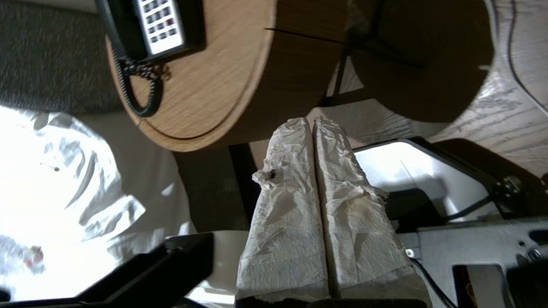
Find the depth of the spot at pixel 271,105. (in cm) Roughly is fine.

The spot at pixel 271,105 sits about 46 cm away.

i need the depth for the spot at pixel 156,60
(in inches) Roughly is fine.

I'd estimate 20 in.

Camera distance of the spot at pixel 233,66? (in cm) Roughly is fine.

44 cm from the camera.

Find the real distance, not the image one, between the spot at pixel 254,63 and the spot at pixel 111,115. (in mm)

They're about 643 mm apart.

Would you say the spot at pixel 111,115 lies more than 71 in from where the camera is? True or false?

False.

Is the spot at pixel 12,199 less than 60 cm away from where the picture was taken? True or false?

False.

